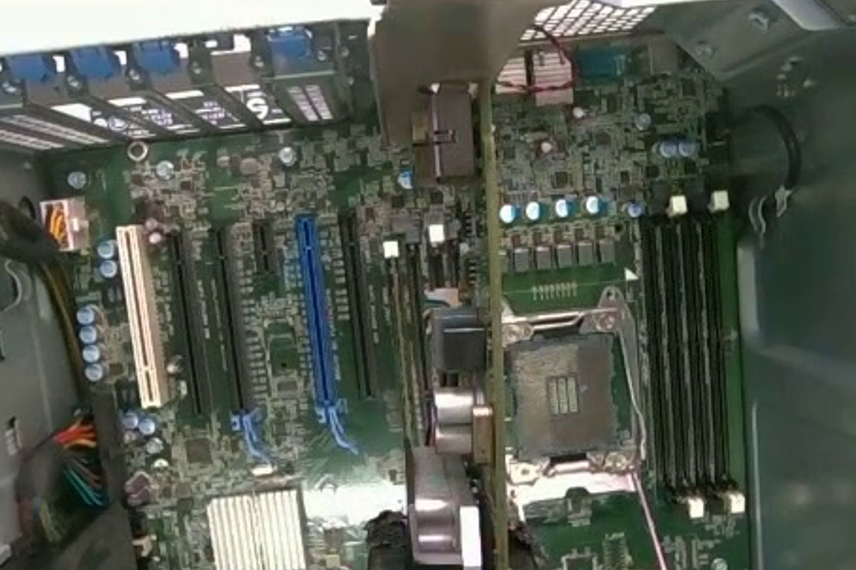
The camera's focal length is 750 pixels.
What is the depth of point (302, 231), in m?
0.35
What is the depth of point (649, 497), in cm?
37.4
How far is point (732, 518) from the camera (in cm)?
37.7
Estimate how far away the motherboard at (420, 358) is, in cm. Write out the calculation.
Actual size ≈ 30.5 cm
Edge pixels: (115, 398), (734, 317)
Size in pixels = √((734 − 115)² + (398 − 317)²) = 624 px
Depth = focal length × actual size ÷ size in pixels = 750 × 30.5 ÷ 624 = 36.7 cm
